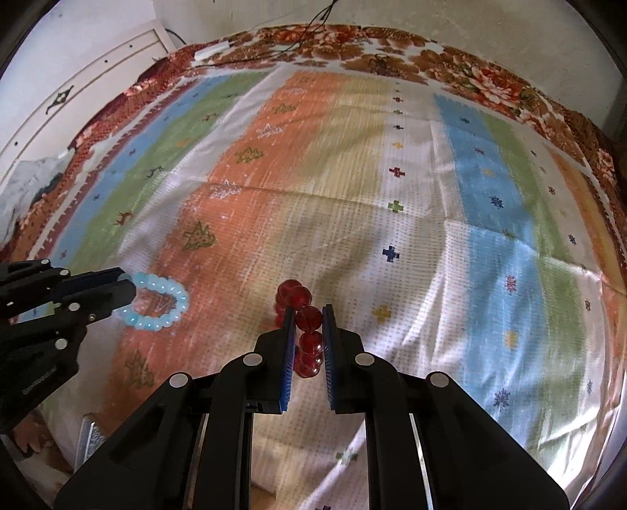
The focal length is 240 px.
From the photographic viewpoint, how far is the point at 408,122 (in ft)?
1.065

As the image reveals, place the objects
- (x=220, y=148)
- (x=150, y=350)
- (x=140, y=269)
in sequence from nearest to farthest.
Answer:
(x=150, y=350) < (x=140, y=269) < (x=220, y=148)

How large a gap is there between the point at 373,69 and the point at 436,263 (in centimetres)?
54.8

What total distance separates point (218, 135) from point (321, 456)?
41.6 cm

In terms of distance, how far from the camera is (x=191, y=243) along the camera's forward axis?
0.748ft

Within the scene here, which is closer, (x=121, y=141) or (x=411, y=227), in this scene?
(x=411, y=227)

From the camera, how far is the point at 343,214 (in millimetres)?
234

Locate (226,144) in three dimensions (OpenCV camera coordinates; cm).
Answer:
(-12.6, -16.5, 31.0)

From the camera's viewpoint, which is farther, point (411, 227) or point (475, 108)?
point (475, 108)

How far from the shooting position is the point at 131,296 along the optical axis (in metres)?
0.121

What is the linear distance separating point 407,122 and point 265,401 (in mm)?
406

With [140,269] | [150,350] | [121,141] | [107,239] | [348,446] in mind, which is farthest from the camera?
[121,141]

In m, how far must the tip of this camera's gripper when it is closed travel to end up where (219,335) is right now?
0.099

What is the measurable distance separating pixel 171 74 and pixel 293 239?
0.858 meters

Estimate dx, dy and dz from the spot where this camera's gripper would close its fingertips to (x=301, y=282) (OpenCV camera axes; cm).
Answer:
(-1.0, -1.5, 7.4)

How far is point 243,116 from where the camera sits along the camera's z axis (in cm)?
34.9

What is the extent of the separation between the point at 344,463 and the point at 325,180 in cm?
26.9

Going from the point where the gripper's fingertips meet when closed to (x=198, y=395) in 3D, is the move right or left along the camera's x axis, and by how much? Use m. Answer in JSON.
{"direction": "left", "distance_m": 0.038}

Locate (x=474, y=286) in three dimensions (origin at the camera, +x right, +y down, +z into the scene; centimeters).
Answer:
(15.3, 2.8, 18.9)

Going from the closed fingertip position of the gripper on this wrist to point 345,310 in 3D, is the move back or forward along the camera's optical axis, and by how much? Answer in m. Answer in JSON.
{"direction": "forward", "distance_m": 0.059}

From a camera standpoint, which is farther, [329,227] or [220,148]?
[220,148]

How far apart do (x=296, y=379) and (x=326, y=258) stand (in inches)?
4.15

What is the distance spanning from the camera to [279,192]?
0.833 feet

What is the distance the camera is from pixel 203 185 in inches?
10.57

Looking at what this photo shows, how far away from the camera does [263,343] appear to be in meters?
0.089

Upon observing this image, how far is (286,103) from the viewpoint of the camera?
36.3 cm

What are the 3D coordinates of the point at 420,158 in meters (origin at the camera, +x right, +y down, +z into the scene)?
(0.143, -0.130, 0.277)
